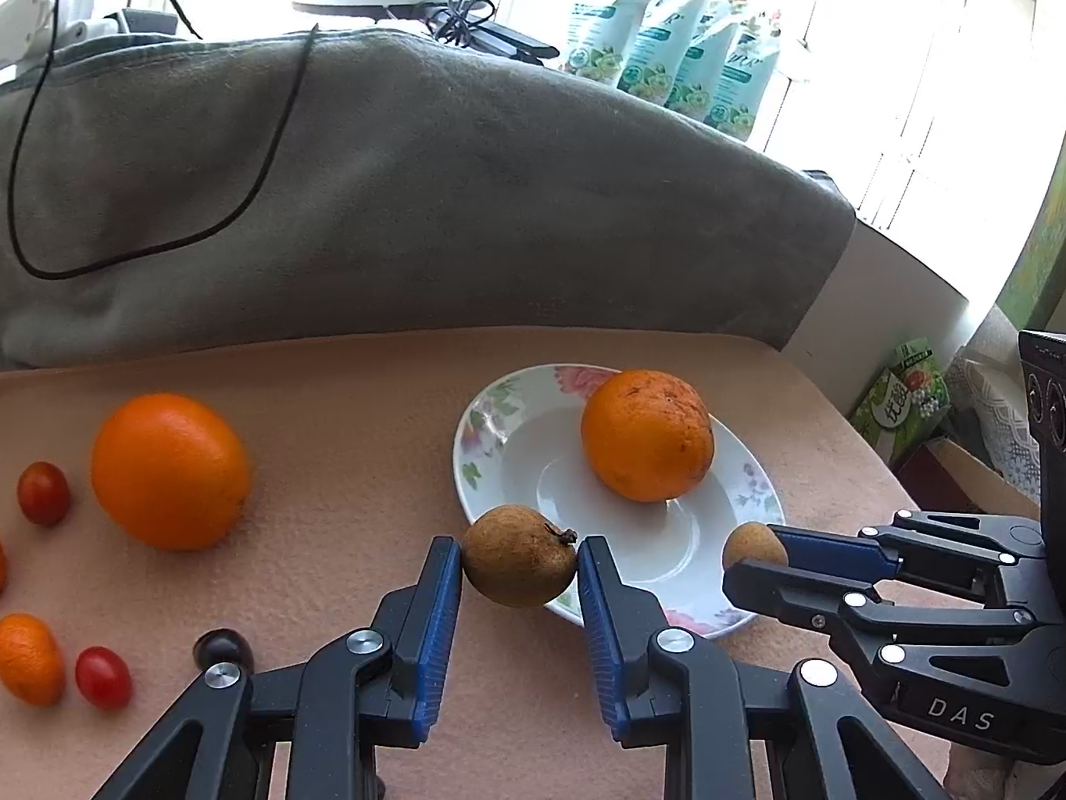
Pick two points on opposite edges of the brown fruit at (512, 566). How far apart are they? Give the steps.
Real size ≈ 2.5 cm
Endpoints: (493, 601), (542, 515)
Size in the image = √((542 - 493)² + (601 - 515)²) = 99 px
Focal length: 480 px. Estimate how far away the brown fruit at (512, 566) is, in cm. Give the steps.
Depth = focal length · real size / size in the image = 480 · 2.5 / 99 = 12.1 cm
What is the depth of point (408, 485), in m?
0.23
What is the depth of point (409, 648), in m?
0.08
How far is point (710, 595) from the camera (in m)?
0.20
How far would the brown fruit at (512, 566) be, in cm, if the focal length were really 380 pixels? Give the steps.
Depth = focal length · real size / size in the image = 380 · 2.5 / 99 = 9.6 cm
